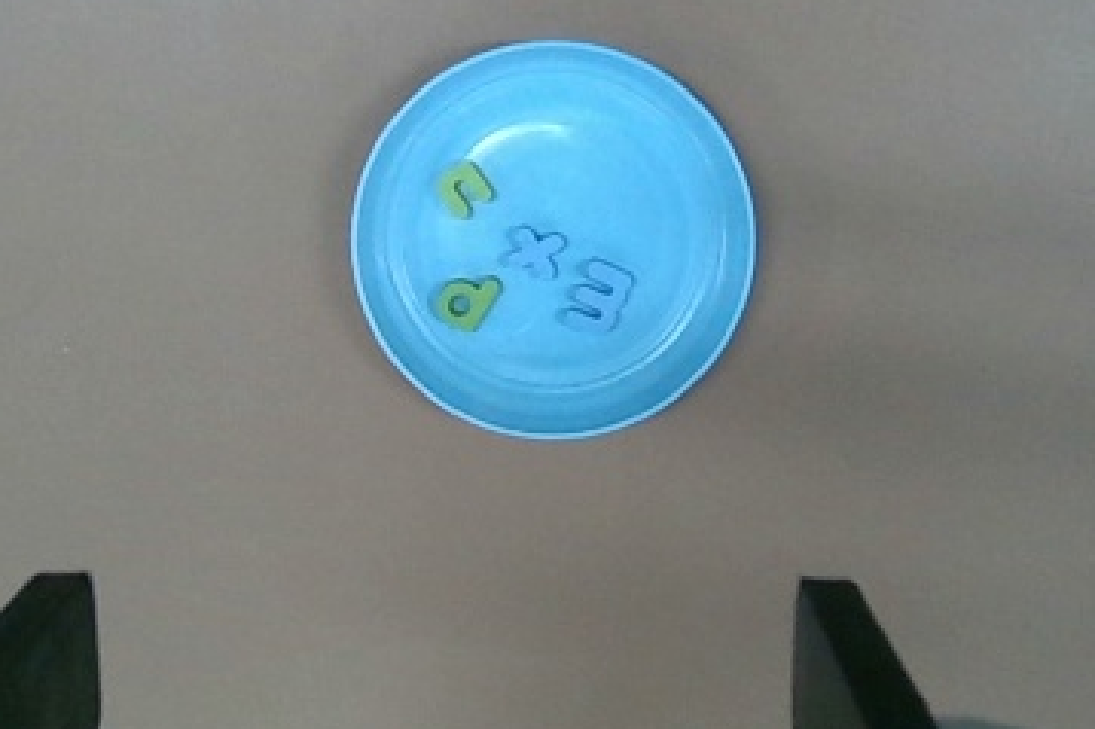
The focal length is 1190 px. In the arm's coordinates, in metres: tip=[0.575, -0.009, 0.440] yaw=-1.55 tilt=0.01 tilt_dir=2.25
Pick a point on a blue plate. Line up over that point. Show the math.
Blue plate: pixel (553, 208)
Where the gripper would land: (506, 240)
Error right in the image: about 0.024 m
Error up in the image: about 0.015 m
Image right, in the arm's axes = (cos(yaw), sin(yaw)) = (cos(-1.55), sin(-1.55)) = (0.021, -1.000)
Image up, in the arm's axes = (-sin(yaw), cos(yaw)) = (1.000, 0.021)
Move = error right * image right + error up * image up = 0.024 * (0.021, -1.000) + 0.015 * (1.000, 0.021) = (0.016, -0.024) m
Goal = tip + move = (0.575, -0.009) + (0.016, -0.024) = (0.591, -0.033) m
Length of the move = sqrt(0.016^2 + (-0.024)^2) = 0.029 m
Lined up before moving (within 0.02 m)? 0.029 >= 0.02, so no
